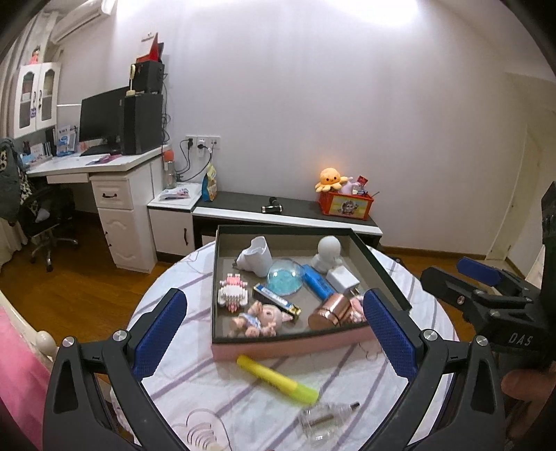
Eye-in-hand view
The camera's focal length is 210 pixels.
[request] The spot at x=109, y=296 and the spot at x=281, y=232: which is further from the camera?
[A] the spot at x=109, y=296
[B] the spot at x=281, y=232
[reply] A
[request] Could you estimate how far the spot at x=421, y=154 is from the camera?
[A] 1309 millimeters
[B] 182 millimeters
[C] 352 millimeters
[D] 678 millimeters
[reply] A
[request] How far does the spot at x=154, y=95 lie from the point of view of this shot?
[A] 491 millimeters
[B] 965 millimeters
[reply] B
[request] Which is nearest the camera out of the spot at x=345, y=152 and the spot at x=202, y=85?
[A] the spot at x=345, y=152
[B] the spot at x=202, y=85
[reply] B
